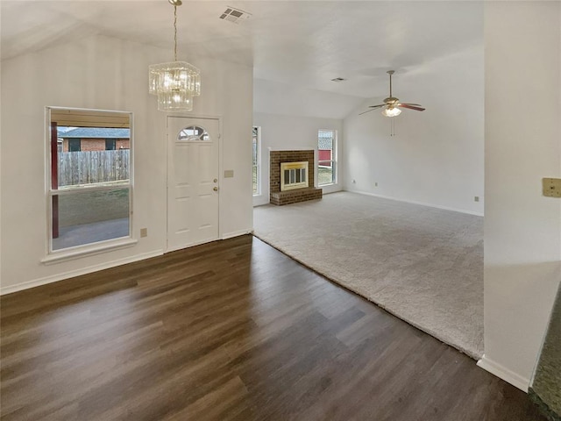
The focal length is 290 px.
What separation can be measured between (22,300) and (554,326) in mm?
4063

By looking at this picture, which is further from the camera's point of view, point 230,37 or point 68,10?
point 230,37

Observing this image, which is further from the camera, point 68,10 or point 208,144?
point 208,144

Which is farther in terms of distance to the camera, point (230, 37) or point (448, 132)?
point (448, 132)

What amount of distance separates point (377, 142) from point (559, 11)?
7.24 meters

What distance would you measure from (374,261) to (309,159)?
17.6 ft

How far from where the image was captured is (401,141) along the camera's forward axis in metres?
8.05

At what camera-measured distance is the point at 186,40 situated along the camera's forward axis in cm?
355

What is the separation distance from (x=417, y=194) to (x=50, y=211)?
308 inches

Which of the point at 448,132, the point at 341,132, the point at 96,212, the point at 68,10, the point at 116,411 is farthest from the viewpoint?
the point at 341,132

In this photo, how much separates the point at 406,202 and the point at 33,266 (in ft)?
25.9

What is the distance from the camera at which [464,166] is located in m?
6.84

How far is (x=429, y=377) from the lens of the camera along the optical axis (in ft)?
6.39

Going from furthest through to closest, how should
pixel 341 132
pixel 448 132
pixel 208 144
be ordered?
pixel 341 132 → pixel 448 132 → pixel 208 144

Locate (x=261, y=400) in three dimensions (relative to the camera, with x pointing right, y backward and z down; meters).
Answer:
(-0.12, -1.78, 1.16)

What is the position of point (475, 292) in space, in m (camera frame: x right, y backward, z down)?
(2.05, -3.04, 0.86)

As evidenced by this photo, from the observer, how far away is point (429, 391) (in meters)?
1.84

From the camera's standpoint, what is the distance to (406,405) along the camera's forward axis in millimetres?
1740

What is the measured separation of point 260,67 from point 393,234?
3650 mm

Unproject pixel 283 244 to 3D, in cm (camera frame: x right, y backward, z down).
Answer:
(5, -459, 53)

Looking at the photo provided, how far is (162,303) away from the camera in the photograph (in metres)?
2.88

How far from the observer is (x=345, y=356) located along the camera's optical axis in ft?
7.06

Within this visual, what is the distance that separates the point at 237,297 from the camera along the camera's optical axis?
3000 mm
